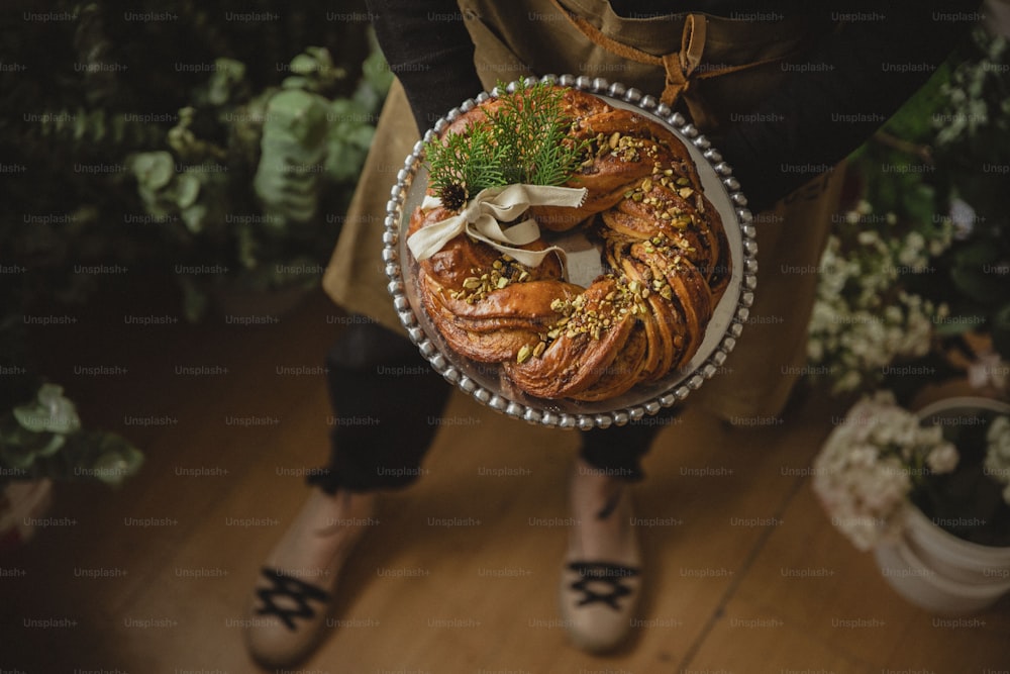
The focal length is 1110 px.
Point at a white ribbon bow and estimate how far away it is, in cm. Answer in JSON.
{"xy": [490, 219], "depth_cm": 91.0}
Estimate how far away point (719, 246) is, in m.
0.964
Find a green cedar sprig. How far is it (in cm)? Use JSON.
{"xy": [506, 149], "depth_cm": 92.2}
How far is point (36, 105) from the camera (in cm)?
132.8
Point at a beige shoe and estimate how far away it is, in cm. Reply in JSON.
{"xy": [602, 577], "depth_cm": 152.6}
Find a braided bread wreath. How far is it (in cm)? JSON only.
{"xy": [613, 303], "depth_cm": 91.7}
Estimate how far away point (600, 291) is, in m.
0.921
